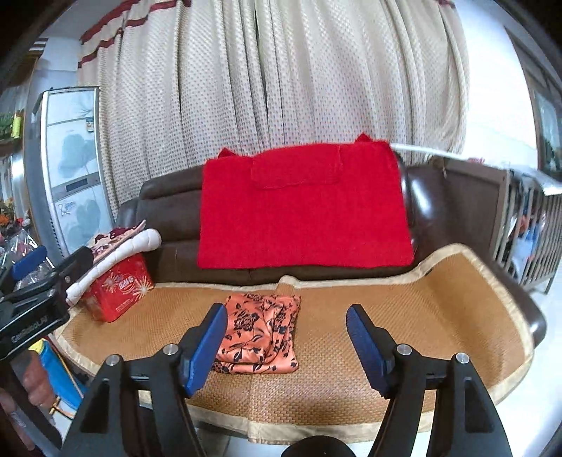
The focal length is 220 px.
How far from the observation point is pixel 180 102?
0.964 meters

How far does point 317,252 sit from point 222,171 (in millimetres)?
576

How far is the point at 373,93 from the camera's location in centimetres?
87.2

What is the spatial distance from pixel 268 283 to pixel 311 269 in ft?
0.619

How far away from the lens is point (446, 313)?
1.702 feet

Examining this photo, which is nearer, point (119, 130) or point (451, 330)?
point (451, 330)

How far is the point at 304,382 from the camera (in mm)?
433

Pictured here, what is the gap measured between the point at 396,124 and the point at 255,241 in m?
0.944

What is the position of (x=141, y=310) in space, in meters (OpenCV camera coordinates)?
(-0.574, 0.263, 0.705)

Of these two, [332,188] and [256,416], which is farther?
[332,188]

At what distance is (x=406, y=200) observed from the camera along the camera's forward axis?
82.0 cm

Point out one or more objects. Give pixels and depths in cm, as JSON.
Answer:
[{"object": "red box", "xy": [119, 292], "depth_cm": 69.4}]

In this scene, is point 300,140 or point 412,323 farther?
point 300,140

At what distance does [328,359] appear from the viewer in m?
0.490

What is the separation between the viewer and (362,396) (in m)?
0.373

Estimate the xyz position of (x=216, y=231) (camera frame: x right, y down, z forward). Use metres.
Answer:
(-0.295, -0.063, 0.915)

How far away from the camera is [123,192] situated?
3.982 feet

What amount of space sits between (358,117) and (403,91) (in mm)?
331
